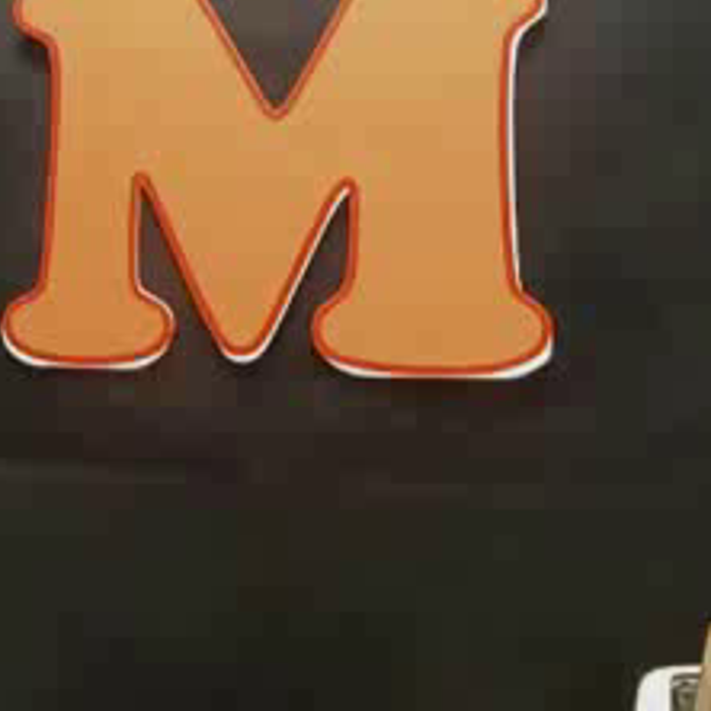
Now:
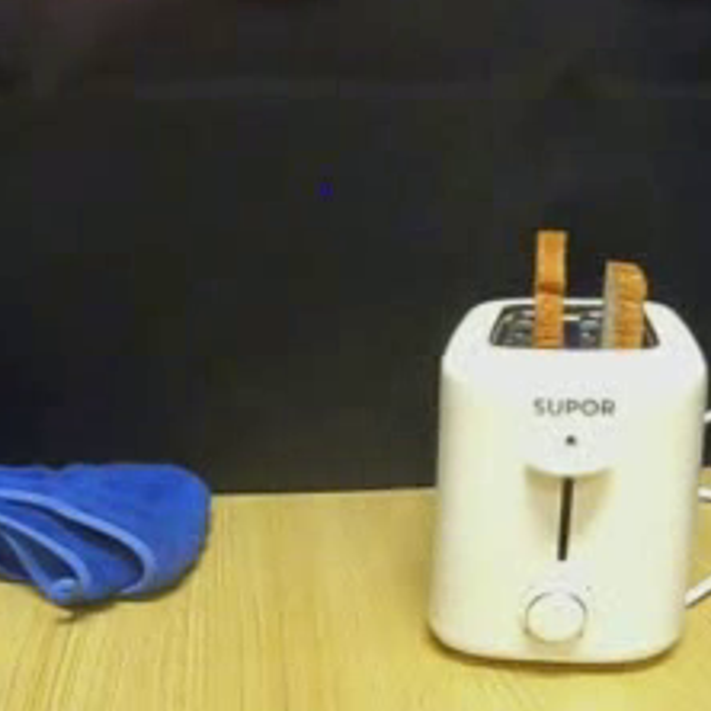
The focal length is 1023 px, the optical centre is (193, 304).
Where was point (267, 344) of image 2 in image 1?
[455, 700]
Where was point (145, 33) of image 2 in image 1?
[365, 428]
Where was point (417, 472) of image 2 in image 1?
out of view
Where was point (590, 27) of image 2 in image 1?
out of view
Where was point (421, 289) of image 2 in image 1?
[599, 654]
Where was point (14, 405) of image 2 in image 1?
out of view
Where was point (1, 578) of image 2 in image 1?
out of view
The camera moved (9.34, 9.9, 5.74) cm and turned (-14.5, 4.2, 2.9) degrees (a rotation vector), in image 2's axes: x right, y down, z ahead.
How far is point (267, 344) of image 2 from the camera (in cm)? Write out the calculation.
Same point in image 1: (455, 700)
Lens distortion: too large to triangulate
Depth ≈ 64.5 cm
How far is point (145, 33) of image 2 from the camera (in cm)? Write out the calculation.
Same point in image 1: (365, 428)
Lens distortion: too large to triangulate
Depth ≈ 60.5 cm
